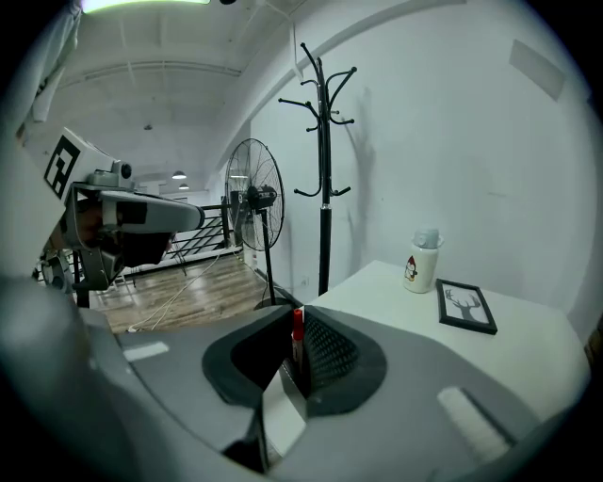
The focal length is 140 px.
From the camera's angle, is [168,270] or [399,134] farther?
[168,270]

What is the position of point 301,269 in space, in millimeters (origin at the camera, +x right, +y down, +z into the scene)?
(16, 269, 1137)

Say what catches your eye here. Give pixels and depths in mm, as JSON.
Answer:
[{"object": "red-capped pen", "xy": [298, 331], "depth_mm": 96}]

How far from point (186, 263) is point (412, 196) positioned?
3.343 m

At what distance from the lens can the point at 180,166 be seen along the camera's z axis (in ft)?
11.998

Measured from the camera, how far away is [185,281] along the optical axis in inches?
69.46

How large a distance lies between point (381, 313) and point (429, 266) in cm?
17.7

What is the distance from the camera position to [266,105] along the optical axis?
1179 millimetres

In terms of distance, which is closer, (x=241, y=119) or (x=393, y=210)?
(x=393, y=210)

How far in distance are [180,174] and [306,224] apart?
210.08 inches

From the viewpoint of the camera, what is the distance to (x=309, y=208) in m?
0.955

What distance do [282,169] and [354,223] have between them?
0.776m

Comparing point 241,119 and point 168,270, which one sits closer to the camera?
point 241,119

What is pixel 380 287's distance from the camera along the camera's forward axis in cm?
36.9

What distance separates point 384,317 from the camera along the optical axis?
26.3cm

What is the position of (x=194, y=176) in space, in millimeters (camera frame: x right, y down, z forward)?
(-3600, -2080, 4047)

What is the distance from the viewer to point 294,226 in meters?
1.116

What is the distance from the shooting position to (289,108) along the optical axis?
0.923 metres
